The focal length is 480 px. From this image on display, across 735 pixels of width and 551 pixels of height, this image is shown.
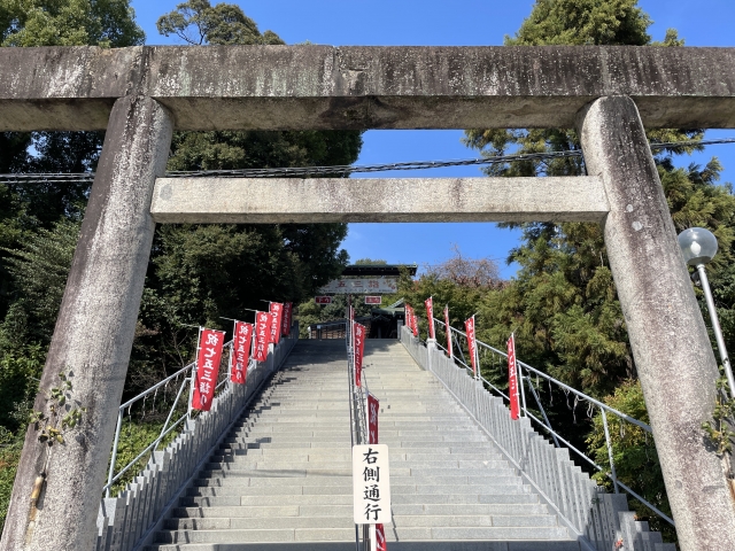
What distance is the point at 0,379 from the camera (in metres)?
11.1

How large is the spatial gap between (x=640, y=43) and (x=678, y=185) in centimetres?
451

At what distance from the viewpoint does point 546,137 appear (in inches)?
482

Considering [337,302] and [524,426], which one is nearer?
[524,426]

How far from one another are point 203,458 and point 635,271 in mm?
5771

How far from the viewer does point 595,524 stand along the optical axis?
430cm

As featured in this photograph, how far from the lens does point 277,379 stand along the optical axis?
12.0 metres

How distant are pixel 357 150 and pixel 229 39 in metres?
6.88

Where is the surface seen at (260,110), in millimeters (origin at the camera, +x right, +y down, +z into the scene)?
(-845, -1297, 3750)

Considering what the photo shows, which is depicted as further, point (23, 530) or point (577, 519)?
point (577, 519)

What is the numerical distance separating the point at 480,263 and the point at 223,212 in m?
22.7

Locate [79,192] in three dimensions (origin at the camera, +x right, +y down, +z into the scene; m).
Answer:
(-9.24, -2.68, 15.31)

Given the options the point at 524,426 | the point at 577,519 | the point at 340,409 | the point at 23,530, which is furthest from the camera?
the point at 340,409

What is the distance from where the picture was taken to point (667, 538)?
539cm

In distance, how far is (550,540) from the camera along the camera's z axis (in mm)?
4762

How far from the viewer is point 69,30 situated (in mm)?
13156

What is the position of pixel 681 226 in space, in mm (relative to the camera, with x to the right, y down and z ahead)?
(6097, -947, 9250)

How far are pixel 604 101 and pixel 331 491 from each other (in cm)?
501

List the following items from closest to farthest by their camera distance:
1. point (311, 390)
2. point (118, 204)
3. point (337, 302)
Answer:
point (118, 204)
point (311, 390)
point (337, 302)

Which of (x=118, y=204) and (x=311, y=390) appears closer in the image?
(x=118, y=204)

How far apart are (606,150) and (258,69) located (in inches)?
105

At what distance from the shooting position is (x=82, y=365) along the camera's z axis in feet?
9.55

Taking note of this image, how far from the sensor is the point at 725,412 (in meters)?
2.70
